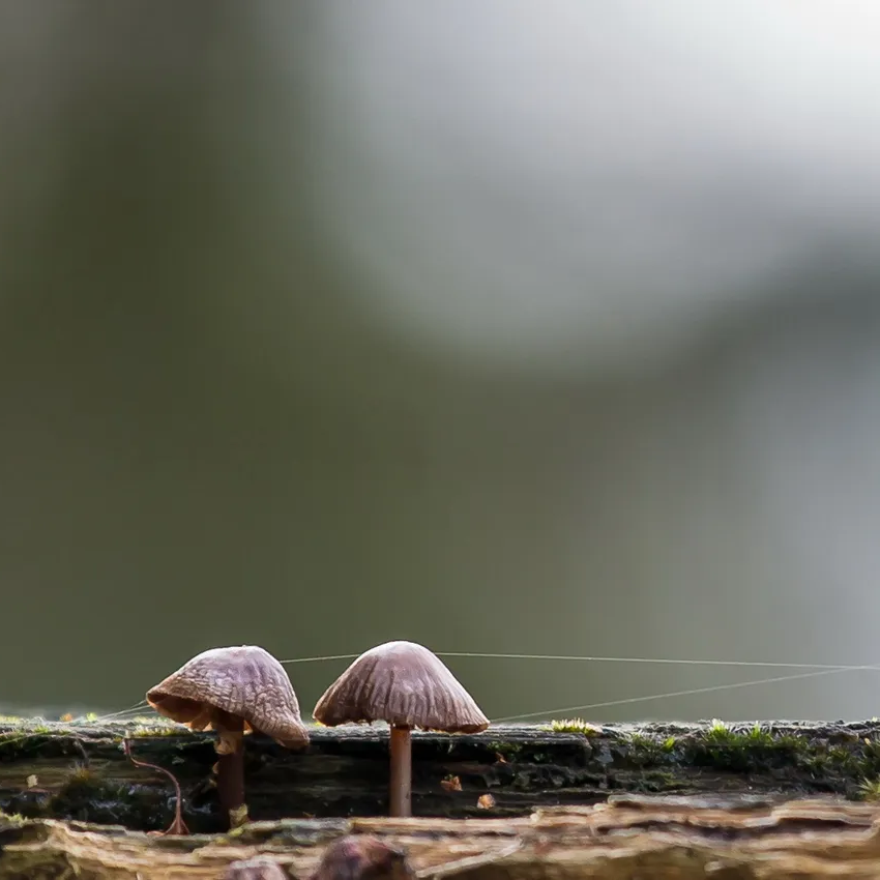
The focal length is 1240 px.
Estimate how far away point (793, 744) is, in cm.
14.6
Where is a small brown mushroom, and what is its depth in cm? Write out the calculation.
Pixel: (232, 709)
Edge pixels: (206, 651), (246, 818)
Size in pixels = √((246 - 206)² + (818 - 651)²) = 172 px
True size ≈ 2.0 cm
Depth = focal length × true size / size in pixels = 1240 × 2.0 / 172 = 14.4 cm
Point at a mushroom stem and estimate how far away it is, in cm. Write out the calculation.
Pixel: (231, 766)
Edge pixels: (227, 712), (235, 826)
Size in pixels = √((235 - 227)² + (826 - 712)²) = 114 px
True size ≈ 1.3 cm
Depth = focal length × true size / size in pixels = 1240 × 1.3 / 114 = 14.1 cm
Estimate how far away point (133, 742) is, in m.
0.152
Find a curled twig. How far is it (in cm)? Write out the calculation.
Pixel: (178, 801)
Edge pixels: (126, 737), (188, 833)
Size in pixels = √((188 - 126)² + (833 - 737)²) = 114 px
True size ≈ 1.3 cm
Depth = focal length × true size / size in pixels = 1240 × 1.3 / 114 = 14.1 cm
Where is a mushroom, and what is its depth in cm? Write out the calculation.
Pixel: (401, 704)
Edge pixels: (339, 677), (484, 730)
Size in pixels = √((484 - 339)² + (730 - 677)²) = 154 px
True size ≈ 1.8 cm
Depth = focal length × true size / size in pixels = 1240 × 1.8 / 154 = 14.5 cm
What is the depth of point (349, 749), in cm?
15.3
